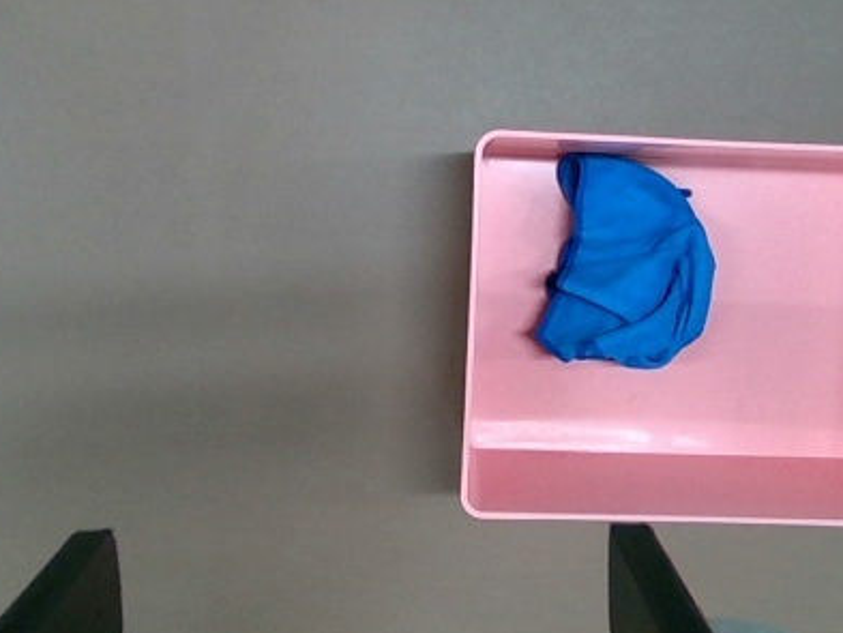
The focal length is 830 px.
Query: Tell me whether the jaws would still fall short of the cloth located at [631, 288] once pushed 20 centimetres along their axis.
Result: Yes.
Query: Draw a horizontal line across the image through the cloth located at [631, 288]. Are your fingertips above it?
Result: No.
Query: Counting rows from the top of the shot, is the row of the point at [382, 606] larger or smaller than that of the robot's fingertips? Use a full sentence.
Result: The row number is larger for the point at [382, 606].
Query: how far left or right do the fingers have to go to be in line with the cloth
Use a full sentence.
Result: Laterally, the cloth lies away from the gripper tips by 16.0 centimetres right.
